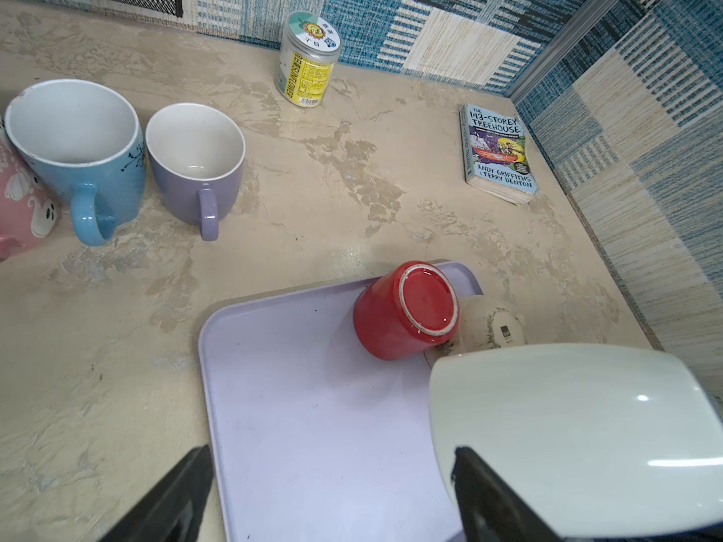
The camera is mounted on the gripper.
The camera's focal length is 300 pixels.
Which horizontal direction does the red mug seen at <405, 319> take toward the tray seen at <292, 399> in this image, right or left?
1: right 2: left
2

The tray seen at <292, 399> is fixed in place; which horizontal direction should the beige mug seen at <494, 323> be shifted to reach it?
1: left 2: right
1

